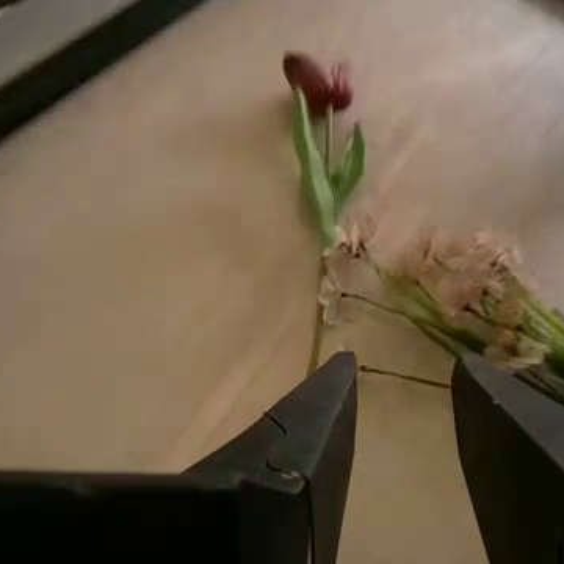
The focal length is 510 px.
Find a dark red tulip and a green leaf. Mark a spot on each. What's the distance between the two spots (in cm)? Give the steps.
Dark red tulip: pixel (326, 88), depth ≈ 33.6 cm
Green leaf: pixel (315, 180), depth ≈ 30.8 cm
Difference in the image plane ≈ 6.8 cm
Depth difference = 33.6 - 30.8 = 2.8 cm
Straight-line distance = sqrt(difference in the image plane^2 + depth difference^2) = sqrt(6.8^2 + 2.8^2) = 7.4 cm
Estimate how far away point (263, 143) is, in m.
0.33
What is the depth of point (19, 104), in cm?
31.2
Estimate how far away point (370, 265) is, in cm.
30.4
